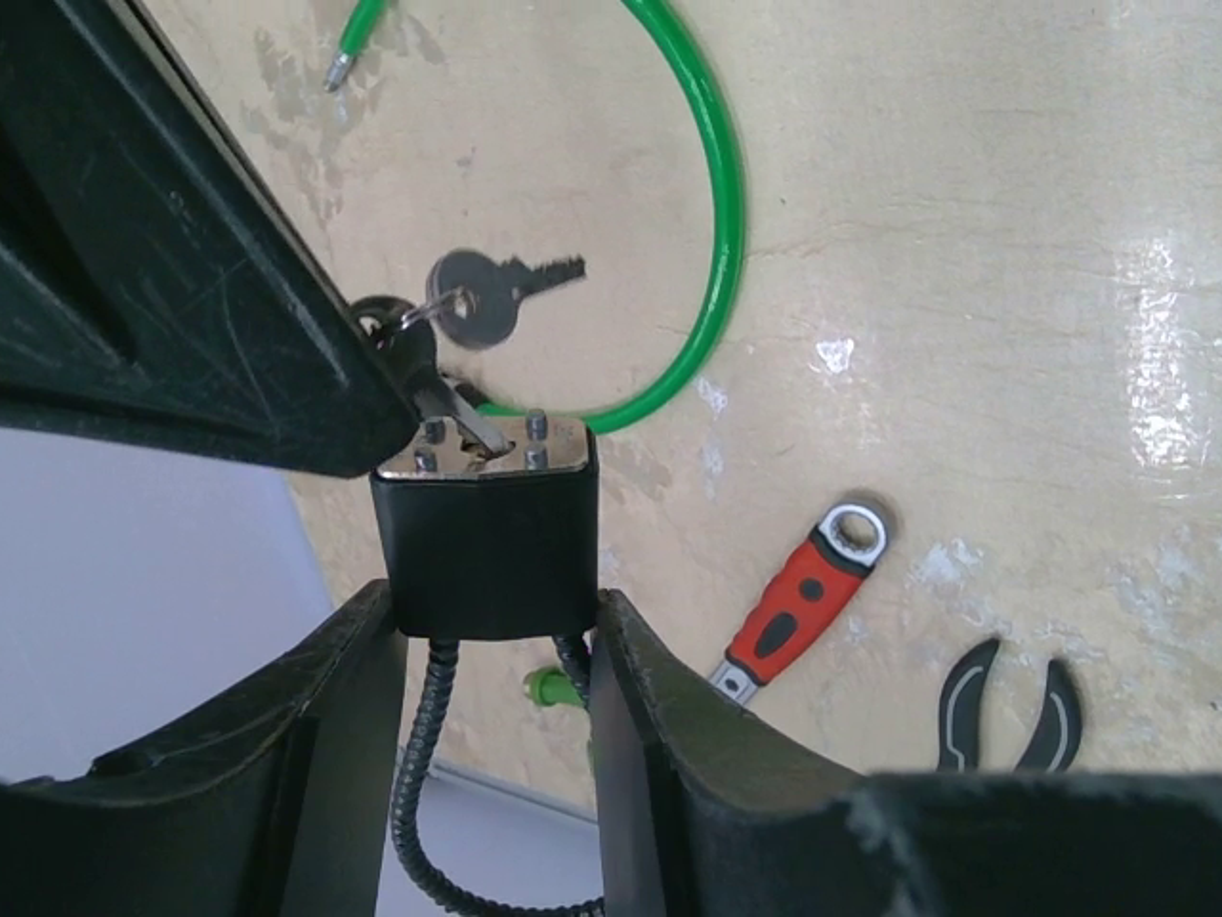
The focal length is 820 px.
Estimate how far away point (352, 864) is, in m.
0.099
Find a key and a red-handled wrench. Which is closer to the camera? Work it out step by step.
Key: at (485, 285), depth ≈ 48.5 cm
Red-handled wrench: at (829, 564), depth ≈ 39.8 cm
Depths: 39.8 < 48.5
Closer to the camera: red-handled wrench
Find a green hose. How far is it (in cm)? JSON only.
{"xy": [682, 362], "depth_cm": 41.2}
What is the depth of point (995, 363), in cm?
33.0
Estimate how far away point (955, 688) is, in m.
0.385
